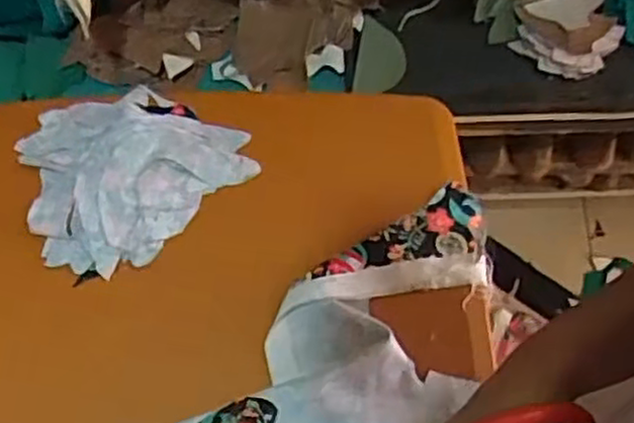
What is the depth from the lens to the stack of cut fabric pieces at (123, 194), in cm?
64.6
